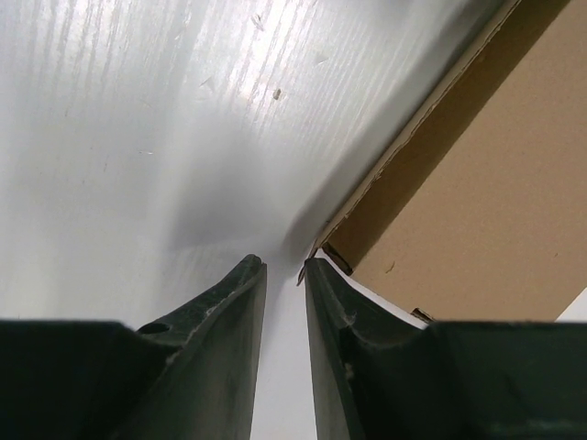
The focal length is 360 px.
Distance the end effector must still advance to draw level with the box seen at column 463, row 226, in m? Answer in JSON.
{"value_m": 0.012}
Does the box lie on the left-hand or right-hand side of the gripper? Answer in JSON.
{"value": "right"}
